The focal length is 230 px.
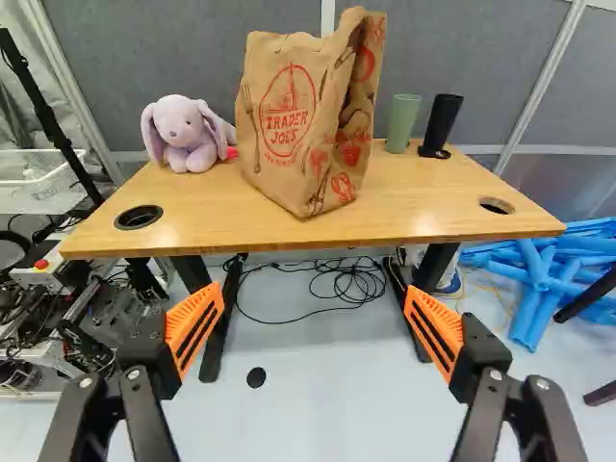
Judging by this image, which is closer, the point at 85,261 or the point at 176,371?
the point at 176,371

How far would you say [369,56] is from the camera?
14.42 inches

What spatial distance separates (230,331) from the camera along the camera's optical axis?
102.8cm

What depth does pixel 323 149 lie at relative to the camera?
42.2 cm

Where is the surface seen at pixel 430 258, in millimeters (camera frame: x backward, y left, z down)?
(-848, -423, 66)

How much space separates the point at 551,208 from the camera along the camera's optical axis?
1.351 meters

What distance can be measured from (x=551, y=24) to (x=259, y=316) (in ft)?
5.252

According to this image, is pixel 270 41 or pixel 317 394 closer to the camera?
pixel 270 41

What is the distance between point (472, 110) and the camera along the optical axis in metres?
0.930

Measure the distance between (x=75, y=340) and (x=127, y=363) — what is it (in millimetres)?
830

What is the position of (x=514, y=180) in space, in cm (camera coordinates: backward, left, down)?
(-119.2, -104.2, -31.6)

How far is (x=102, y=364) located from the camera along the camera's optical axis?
0.756 m

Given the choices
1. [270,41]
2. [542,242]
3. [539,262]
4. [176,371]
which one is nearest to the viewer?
[176,371]

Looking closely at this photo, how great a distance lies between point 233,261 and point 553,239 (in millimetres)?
1763

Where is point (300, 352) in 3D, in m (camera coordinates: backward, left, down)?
(-0.967, 0.064, 0.472)

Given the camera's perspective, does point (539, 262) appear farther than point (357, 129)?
Yes

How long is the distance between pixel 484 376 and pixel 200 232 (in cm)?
48.4

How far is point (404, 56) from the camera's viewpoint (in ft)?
2.577

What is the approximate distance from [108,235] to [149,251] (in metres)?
0.106

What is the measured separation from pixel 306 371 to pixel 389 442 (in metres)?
0.358

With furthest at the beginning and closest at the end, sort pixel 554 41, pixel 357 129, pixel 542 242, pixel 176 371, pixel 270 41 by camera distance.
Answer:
pixel 542 242 > pixel 554 41 > pixel 270 41 > pixel 357 129 > pixel 176 371

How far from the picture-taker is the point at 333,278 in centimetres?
127.5

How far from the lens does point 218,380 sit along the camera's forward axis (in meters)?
0.878
